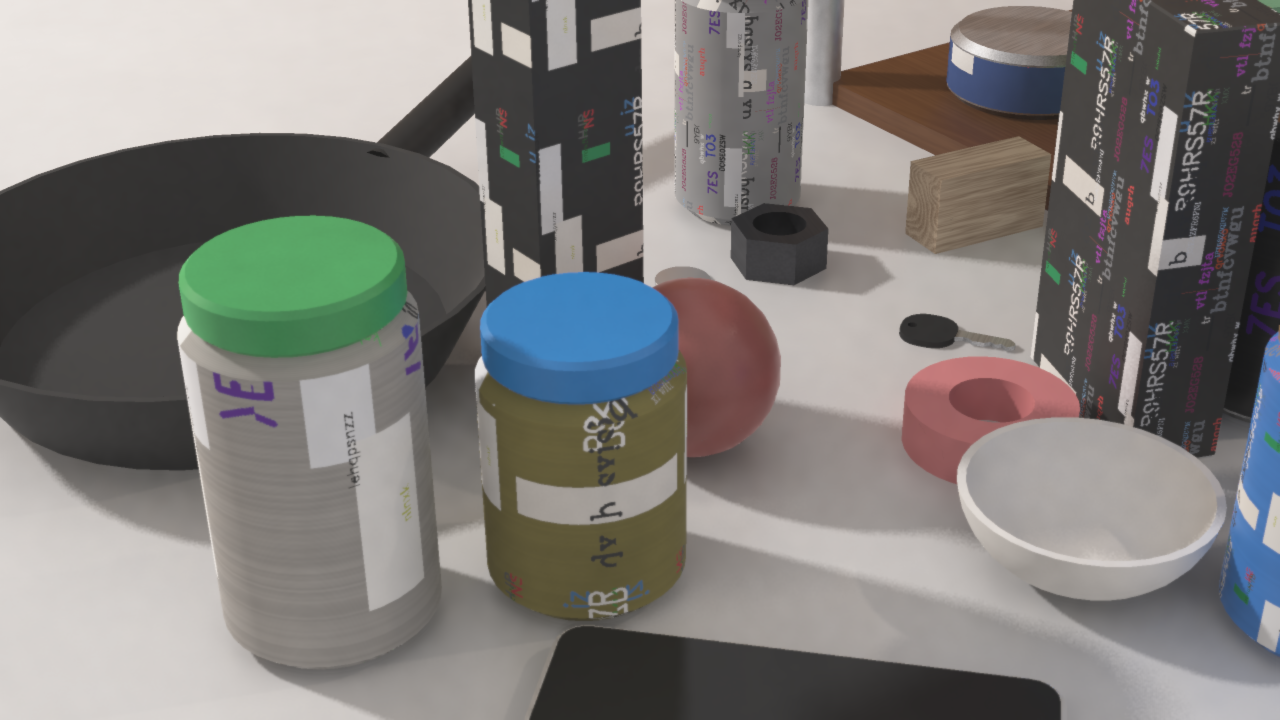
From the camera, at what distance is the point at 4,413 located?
655mm

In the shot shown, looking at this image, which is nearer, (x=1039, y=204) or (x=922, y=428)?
(x=922, y=428)

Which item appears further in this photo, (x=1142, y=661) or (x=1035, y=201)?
(x=1035, y=201)

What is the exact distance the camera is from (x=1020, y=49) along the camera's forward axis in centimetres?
89.5

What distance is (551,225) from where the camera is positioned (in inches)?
24.59

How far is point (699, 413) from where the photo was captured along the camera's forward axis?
0.621 metres

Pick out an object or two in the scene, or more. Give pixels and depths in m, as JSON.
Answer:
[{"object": "jar", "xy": [311, 438], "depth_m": 0.505}, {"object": "block", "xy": [977, 194], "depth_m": 0.797}]

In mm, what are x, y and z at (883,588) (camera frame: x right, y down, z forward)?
(82, 77, 588)

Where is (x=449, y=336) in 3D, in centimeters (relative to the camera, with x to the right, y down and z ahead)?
(-7.4, -0.9, 68.0)

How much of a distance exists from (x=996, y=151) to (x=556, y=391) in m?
0.358

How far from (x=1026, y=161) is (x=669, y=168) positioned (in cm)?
18.4

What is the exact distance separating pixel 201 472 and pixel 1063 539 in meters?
0.291

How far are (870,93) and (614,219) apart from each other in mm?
337

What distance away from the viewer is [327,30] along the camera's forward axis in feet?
3.511

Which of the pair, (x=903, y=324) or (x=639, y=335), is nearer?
(x=639, y=335)

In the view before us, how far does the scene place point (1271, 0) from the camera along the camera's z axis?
77.5 centimetres

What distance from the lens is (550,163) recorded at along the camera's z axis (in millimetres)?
613

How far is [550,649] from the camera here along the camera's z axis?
0.552 metres
